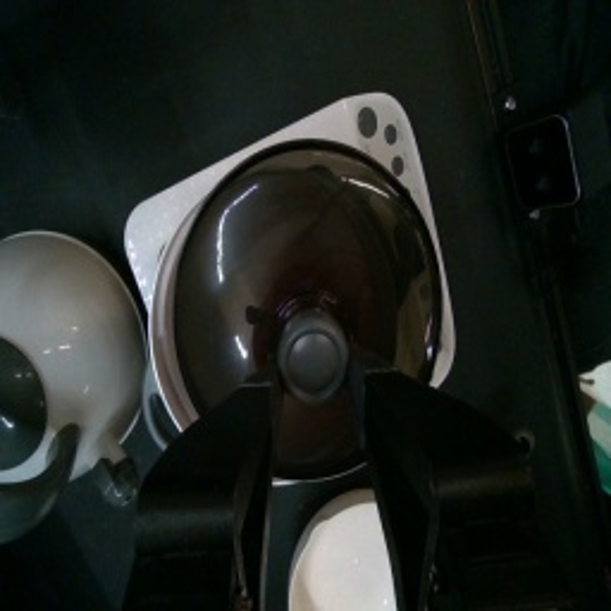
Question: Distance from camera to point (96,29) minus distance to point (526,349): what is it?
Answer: -2.7 inches

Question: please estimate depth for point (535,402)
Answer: 12.8 inches

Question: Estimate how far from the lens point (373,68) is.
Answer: 10.4 inches

